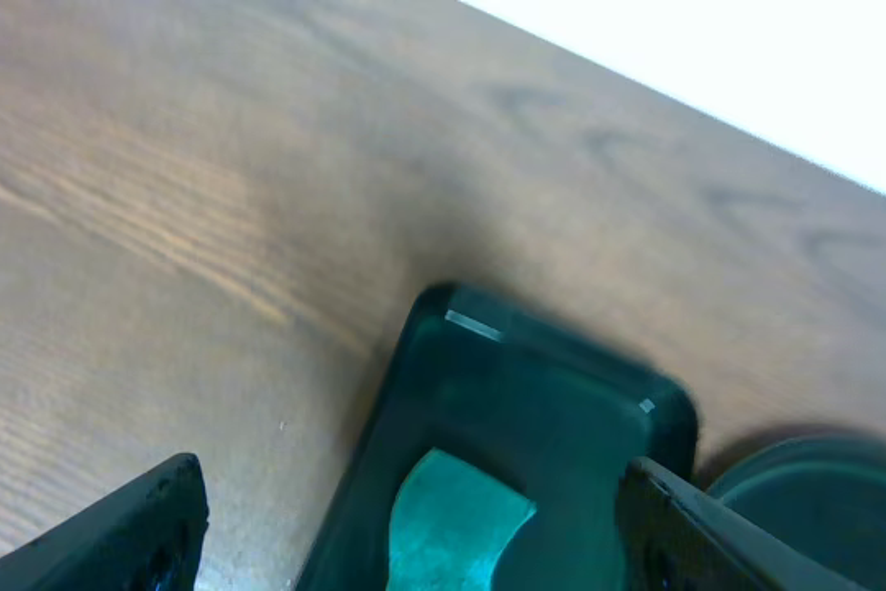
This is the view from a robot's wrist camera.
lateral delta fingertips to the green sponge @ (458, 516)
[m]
0.025 metres right

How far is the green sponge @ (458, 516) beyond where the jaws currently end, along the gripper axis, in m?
~0.129 metres

